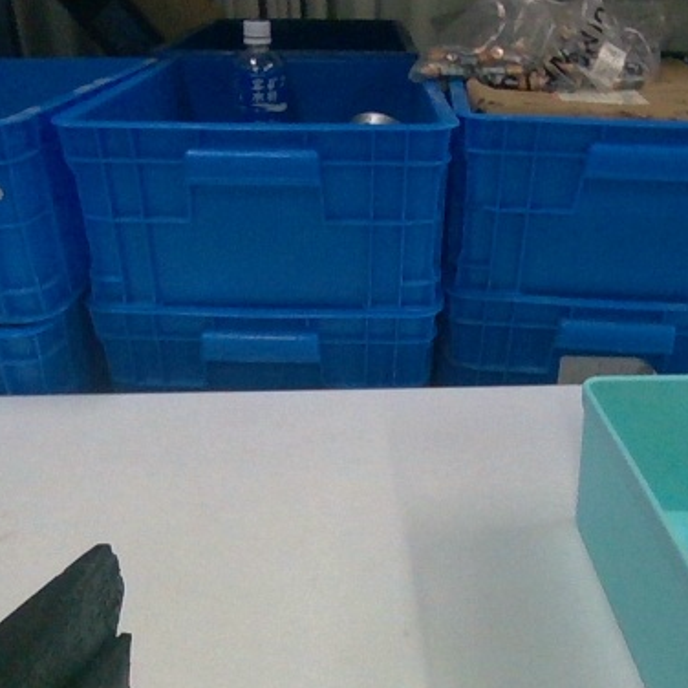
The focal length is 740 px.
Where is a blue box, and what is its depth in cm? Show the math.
Position in the image: (213, 209)
Edge pixels: (77, 179), (443, 183)
Apparent size = sqrt((443 - 77)**2 + (183 - 179)**2) = 366 px
Physical size ~ 29.1 cm
Distance = focal length * physical size / apparent size = 740 * 29.1 / 366 = 58.8 cm
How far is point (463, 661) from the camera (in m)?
0.39
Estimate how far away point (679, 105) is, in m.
0.73
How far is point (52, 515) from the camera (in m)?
0.49
